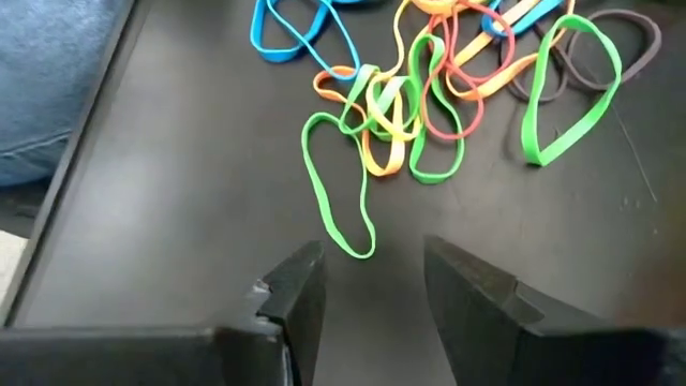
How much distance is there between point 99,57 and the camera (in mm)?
212

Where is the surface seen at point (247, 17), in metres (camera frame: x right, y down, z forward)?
(-0.056, -0.101, 0.201)

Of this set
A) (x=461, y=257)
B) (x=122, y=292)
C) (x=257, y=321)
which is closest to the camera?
(x=257, y=321)

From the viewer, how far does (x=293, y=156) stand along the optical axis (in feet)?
0.595

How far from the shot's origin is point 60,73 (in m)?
0.212

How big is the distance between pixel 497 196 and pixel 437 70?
0.219 ft

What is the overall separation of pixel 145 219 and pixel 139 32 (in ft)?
0.377

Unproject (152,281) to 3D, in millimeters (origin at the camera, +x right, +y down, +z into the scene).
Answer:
(-100, 46, 182)

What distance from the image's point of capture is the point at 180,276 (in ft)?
0.591

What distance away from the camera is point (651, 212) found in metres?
0.153

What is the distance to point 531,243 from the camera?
0.158 m

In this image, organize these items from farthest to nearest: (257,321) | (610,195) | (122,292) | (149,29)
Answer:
(149,29) → (122,292) → (610,195) → (257,321)

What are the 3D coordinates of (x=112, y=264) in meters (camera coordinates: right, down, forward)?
(-0.126, 0.039, 0.187)

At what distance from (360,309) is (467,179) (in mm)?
80

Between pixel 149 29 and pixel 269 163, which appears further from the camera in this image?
pixel 149 29

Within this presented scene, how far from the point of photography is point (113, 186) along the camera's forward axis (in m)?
0.195

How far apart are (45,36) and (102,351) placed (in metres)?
0.262

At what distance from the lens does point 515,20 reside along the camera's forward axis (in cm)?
17.2

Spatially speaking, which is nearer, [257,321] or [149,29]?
[257,321]

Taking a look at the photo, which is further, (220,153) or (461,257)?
(220,153)

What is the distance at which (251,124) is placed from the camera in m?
0.188

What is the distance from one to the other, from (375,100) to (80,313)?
19.2 centimetres
